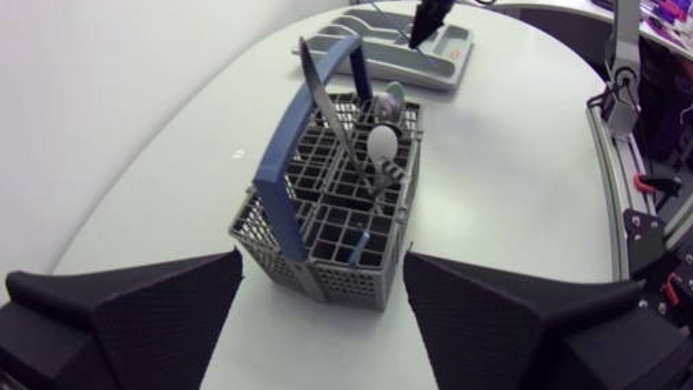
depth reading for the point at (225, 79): 71cm
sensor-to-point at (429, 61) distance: 58cm
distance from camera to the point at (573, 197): 37cm
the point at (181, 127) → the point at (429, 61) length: 55cm
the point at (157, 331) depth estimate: 6cm
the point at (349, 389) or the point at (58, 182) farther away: the point at (58, 182)
